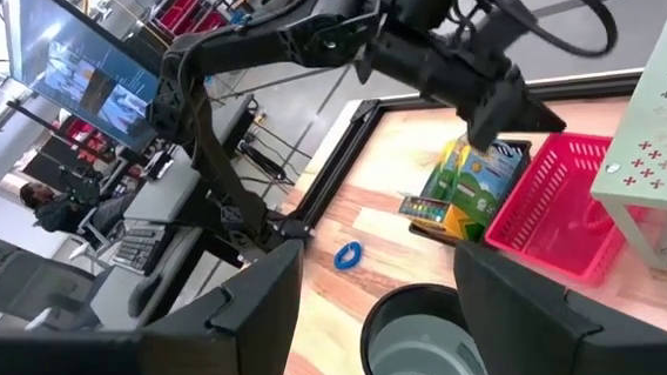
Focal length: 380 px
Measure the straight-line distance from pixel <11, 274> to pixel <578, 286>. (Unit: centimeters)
Roughly 358.9 centimeters.

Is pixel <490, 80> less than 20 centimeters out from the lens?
No.

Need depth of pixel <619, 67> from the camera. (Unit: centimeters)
Roughly 147.6 centimeters.

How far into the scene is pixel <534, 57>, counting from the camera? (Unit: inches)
Roughly 73.3 inches.

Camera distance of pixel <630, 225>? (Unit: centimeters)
Roughly 29.7 centimeters.

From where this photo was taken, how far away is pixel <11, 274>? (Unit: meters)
Roughly 2.802 meters.

